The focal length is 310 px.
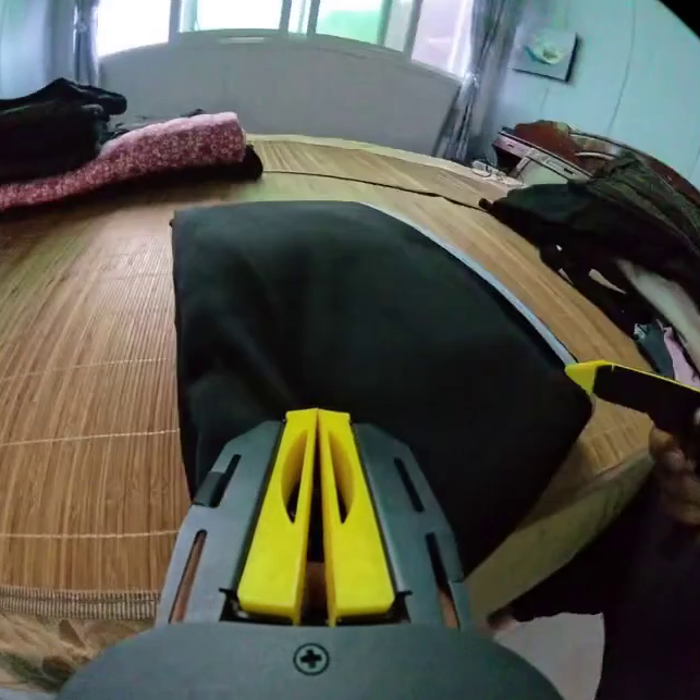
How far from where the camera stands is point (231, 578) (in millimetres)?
51

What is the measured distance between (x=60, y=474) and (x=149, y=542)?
0.08m

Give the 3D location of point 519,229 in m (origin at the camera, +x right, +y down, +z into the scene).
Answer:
(0.508, -0.379, 0.836)

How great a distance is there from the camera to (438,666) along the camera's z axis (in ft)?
0.11

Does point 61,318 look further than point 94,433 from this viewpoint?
Yes

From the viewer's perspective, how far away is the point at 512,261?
0.60 metres

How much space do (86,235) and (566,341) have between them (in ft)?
2.51

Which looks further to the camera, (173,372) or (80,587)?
(173,372)

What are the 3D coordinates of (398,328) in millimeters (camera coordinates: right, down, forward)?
(35, -16, 220)

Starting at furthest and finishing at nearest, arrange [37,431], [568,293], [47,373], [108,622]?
[568,293], [47,373], [37,431], [108,622]

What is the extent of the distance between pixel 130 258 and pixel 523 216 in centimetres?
98.1

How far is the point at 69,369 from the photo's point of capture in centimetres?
19.0

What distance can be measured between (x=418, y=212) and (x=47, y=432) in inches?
28.62

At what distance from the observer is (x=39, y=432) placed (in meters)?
0.14

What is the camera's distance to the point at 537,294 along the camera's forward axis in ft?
1.67

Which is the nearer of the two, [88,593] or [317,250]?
[88,593]

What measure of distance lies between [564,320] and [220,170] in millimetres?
722

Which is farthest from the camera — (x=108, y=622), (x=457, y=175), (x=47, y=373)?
(x=457, y=175)

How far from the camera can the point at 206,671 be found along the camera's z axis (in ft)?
0.09

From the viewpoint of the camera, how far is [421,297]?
247mm

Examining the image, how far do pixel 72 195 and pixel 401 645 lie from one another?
81.0 centimetres

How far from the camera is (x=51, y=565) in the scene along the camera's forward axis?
88 millimetres

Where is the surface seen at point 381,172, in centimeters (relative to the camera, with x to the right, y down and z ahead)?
(11.2, -57.4, 92.6)
